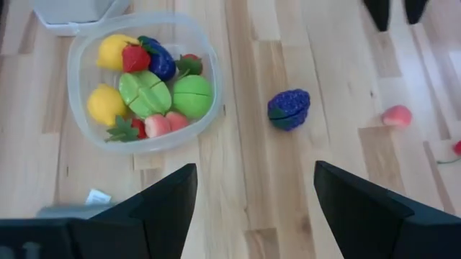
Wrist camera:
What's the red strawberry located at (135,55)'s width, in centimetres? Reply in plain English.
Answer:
About 3.0cm.
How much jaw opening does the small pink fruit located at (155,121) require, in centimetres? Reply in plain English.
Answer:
The small pink fruit located at (155,121): about 2.6cm.
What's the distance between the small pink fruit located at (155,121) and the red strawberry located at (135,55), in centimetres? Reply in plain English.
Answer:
About 8.1cm.
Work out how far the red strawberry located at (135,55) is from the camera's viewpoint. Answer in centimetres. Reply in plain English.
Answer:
Its depth is about 26.4cm.
